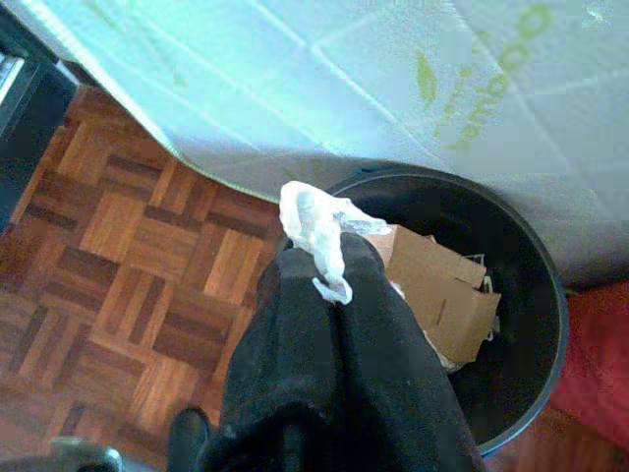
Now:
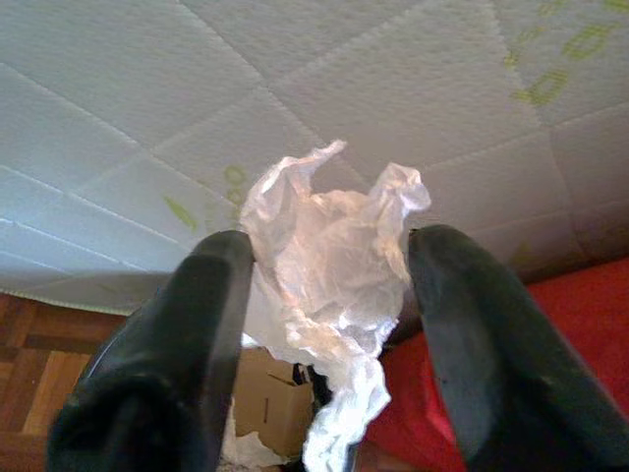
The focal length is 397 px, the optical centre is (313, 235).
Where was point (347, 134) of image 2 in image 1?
out of view
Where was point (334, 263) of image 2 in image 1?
out of view
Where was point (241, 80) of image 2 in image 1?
out of view
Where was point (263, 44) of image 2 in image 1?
out of view
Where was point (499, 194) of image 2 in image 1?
out of view
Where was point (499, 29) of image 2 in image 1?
out of view
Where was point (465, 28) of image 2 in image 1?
out of view
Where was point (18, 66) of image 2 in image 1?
out of view
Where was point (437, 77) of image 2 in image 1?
out of view
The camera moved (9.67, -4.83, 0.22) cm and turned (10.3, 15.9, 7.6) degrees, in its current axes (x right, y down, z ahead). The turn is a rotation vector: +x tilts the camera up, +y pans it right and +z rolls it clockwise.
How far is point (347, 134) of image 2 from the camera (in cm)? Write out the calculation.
In image 1: out of view, so can't triangulate
Depth by eye ≈ 22.1 cm
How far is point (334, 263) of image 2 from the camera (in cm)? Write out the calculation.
In image 1: out of view, so can't triangulate
Depth by eye ≈ 11.4 cm
